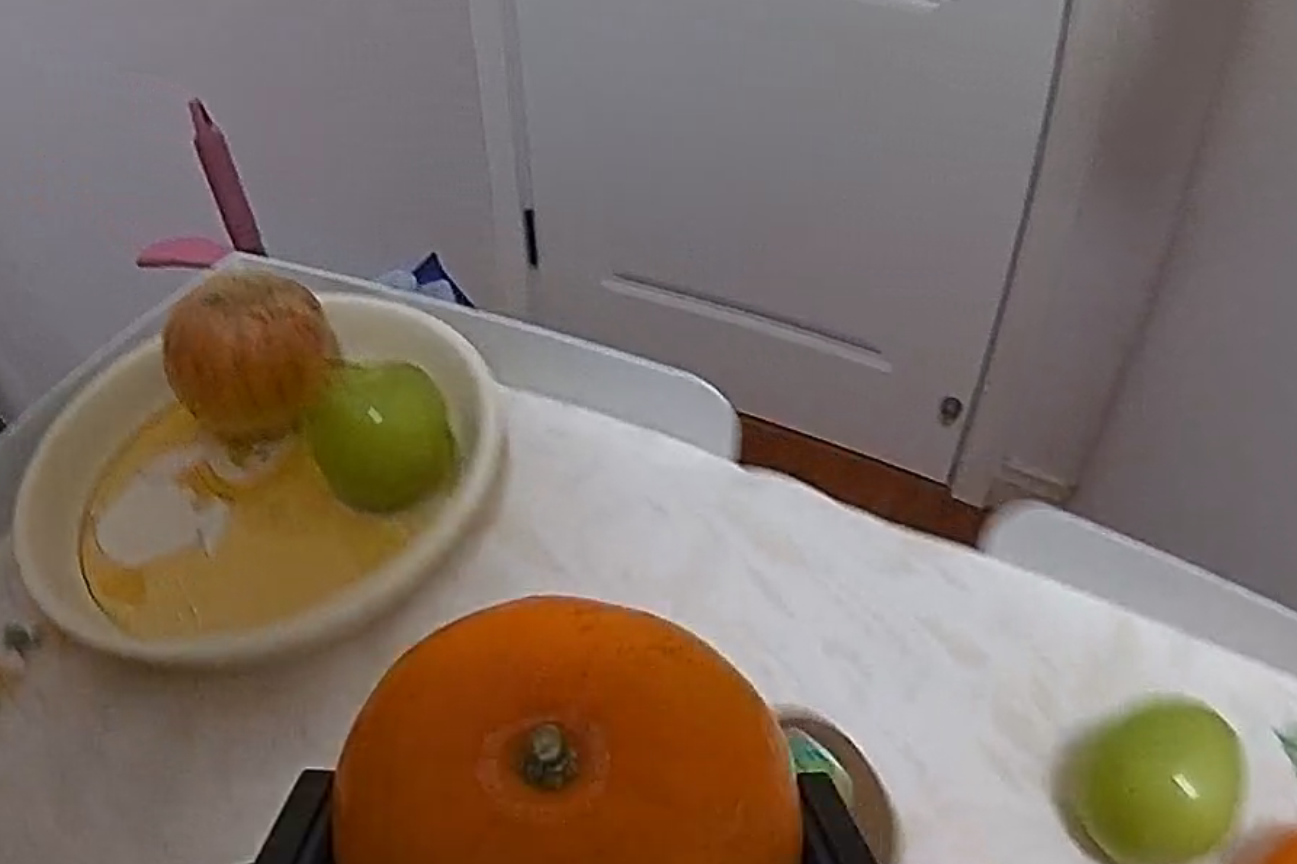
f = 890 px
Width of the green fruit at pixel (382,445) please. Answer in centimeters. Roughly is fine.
5cm

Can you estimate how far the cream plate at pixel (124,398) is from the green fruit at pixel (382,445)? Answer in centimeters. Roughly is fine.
15cm

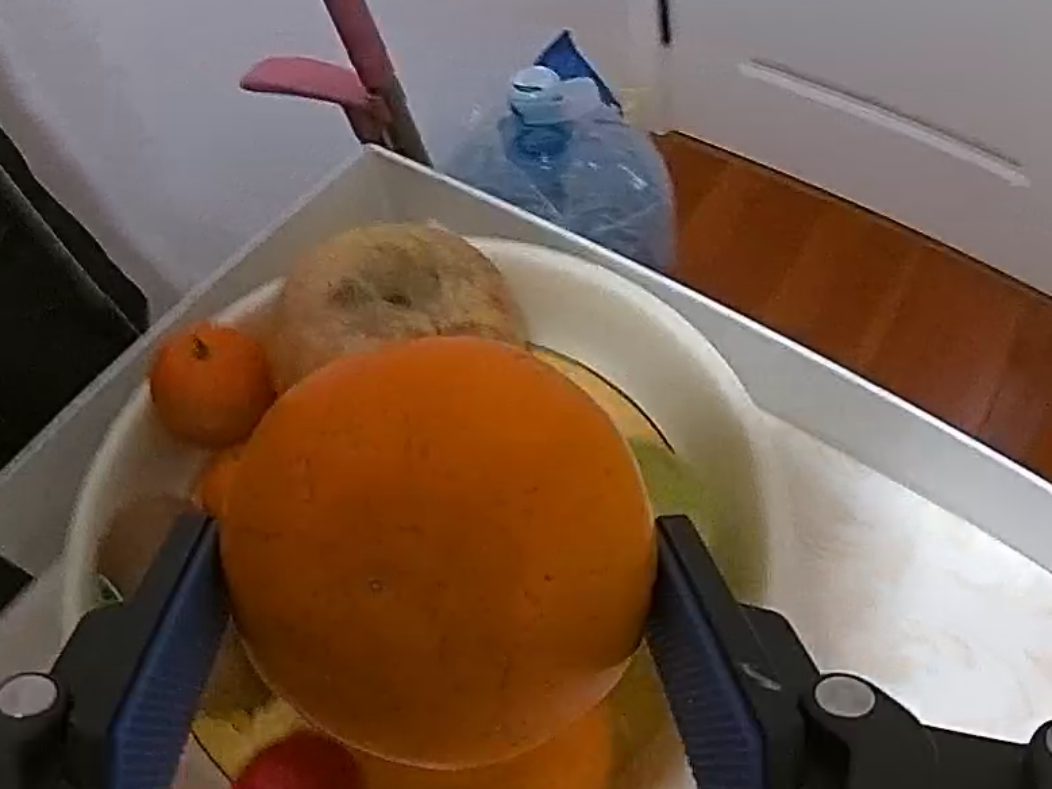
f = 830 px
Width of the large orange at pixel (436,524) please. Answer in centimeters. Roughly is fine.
6cm

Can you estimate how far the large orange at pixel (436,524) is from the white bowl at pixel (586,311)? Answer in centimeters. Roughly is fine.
16cm

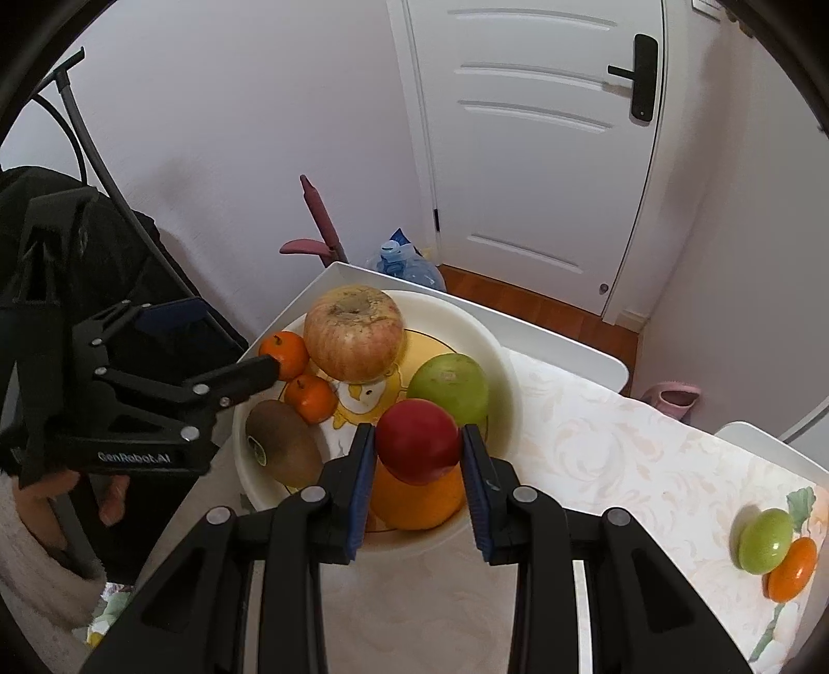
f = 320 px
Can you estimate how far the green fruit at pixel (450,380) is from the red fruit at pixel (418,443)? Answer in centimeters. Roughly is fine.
8cm

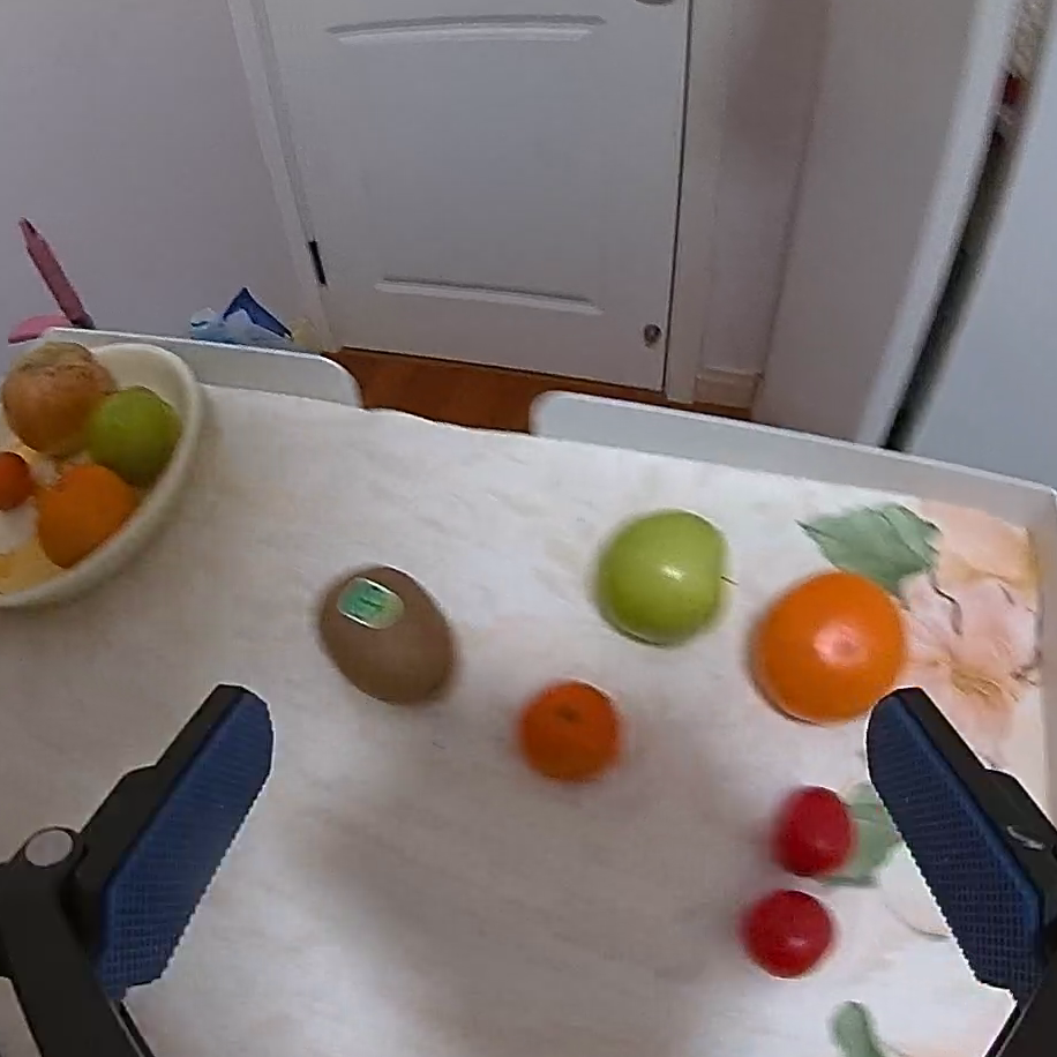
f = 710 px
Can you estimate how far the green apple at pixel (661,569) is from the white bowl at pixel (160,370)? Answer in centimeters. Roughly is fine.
33cm

